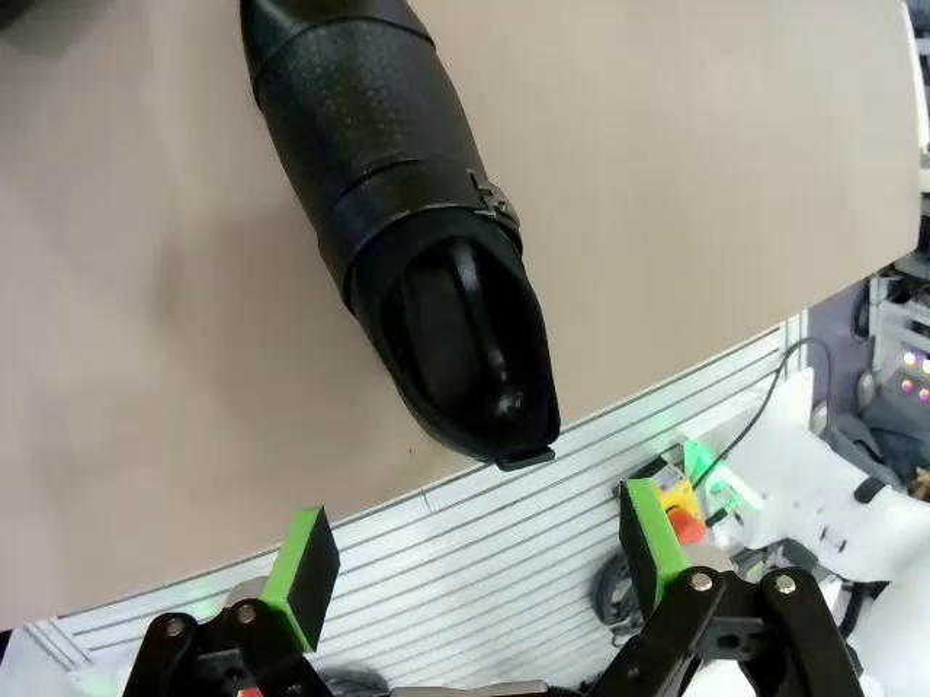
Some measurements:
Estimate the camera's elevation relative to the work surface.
269 mm
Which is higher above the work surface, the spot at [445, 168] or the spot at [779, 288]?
the spot at [445, 168]
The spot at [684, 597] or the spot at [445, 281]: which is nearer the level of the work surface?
the spot at [445, 281]
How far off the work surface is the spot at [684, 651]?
230 mm
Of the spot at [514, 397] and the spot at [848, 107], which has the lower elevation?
the spot at [848, 107]
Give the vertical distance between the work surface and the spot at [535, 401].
84 mm
